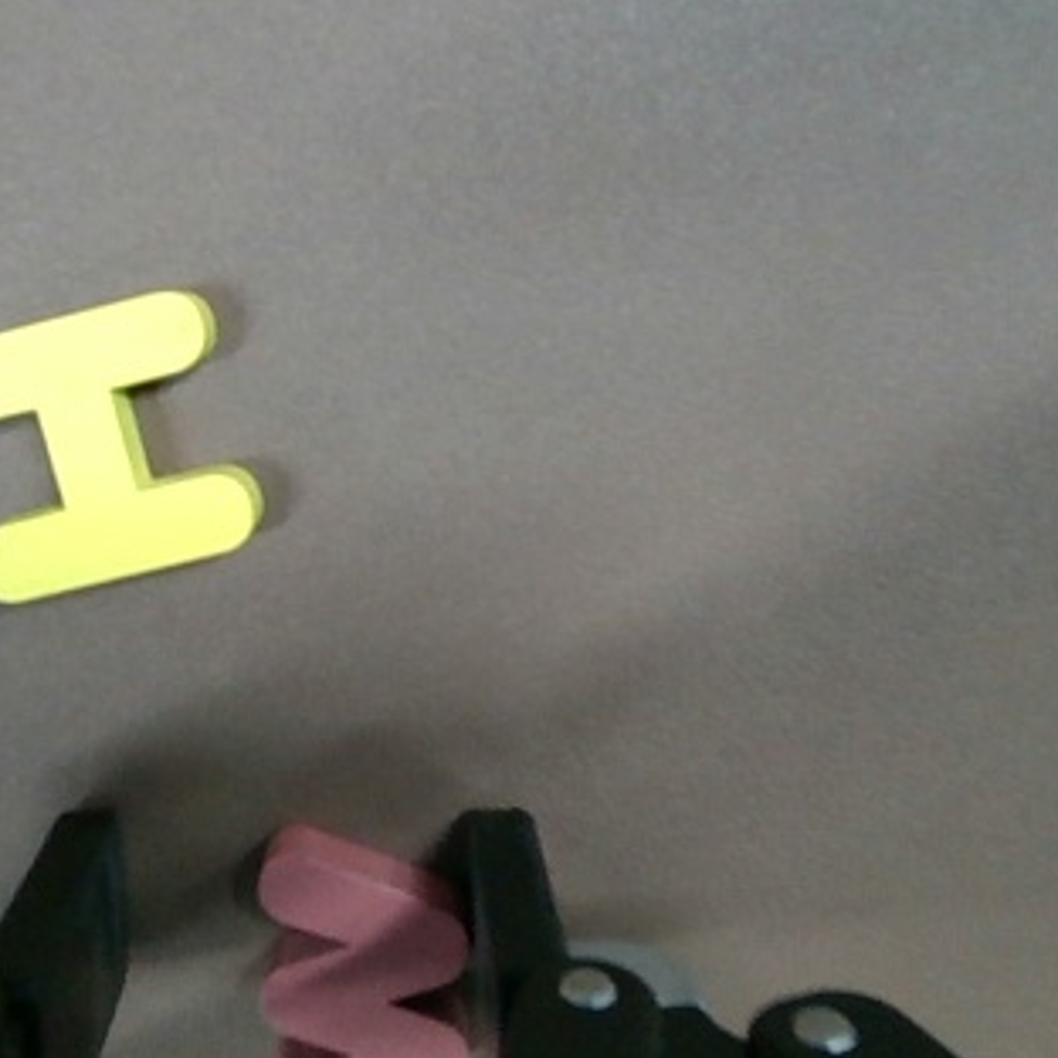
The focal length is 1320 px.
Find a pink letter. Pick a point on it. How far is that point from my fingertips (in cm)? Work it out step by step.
Where the fingertips would meet: pixel (294, 870), depth ≈ 16.4 cm
Pink letter: pixel (364, 1002), depth ≈ 15.0 cm
Ahead = object depth - fingertip depth = 15.0 - 16.4 = -1.4 cm
Right of the fingertips ≈ 0.9 cm
Down from the fingertips ≈ 1.0 cm
Total distance = √(ahead² + right² + down²) = √((-1.4)² + 0.9² + 1.0²) = 1.9 cm
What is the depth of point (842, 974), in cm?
15.6
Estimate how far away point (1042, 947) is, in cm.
15.5
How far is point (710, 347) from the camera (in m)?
0.147
